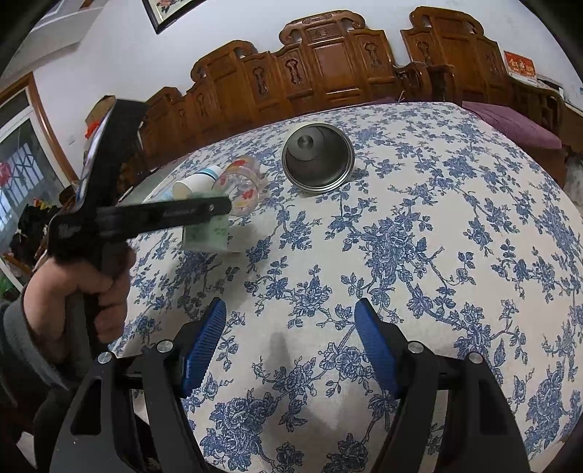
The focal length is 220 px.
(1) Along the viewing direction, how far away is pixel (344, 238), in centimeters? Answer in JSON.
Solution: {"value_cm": 21.6}
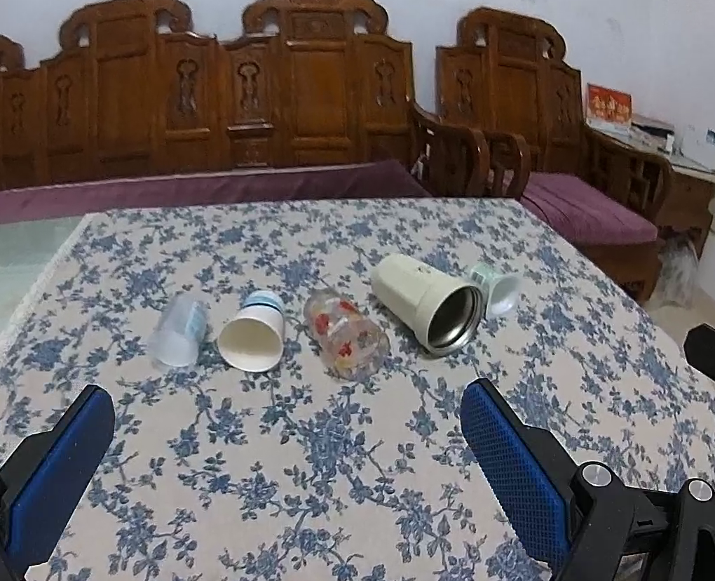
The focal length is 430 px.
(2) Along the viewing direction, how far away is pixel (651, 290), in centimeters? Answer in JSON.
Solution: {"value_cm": 133.8}
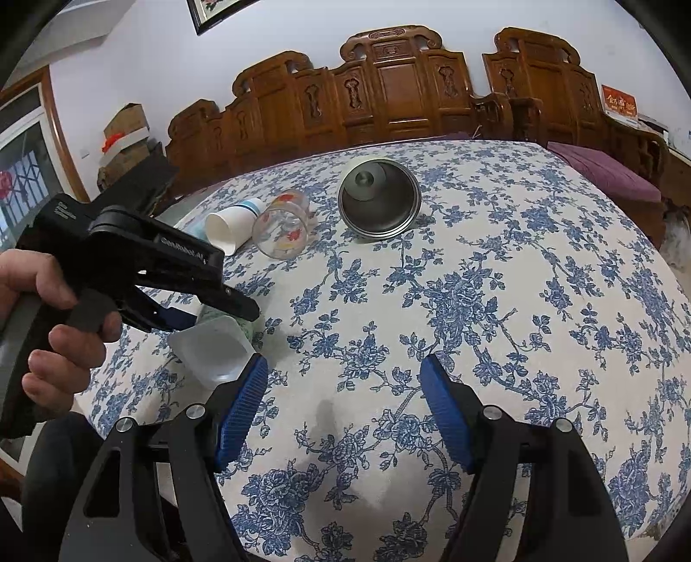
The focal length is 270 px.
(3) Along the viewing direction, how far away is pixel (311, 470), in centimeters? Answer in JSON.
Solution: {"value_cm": 13.4}
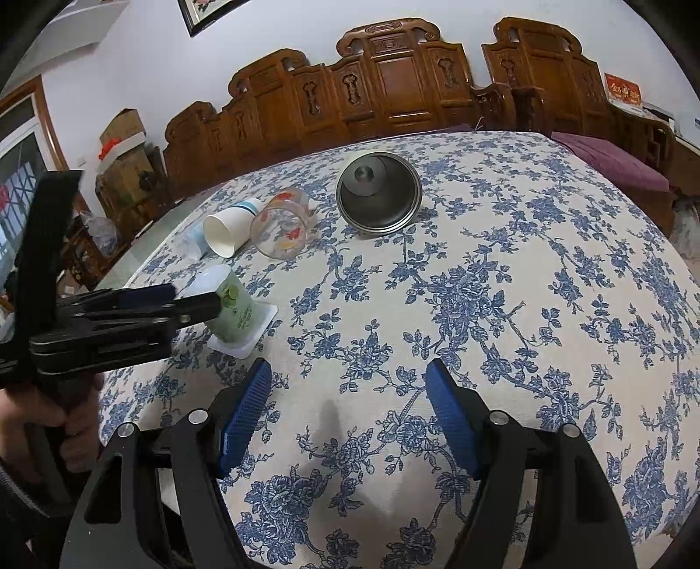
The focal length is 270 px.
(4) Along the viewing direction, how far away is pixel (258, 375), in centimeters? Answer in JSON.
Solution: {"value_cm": 10.3}
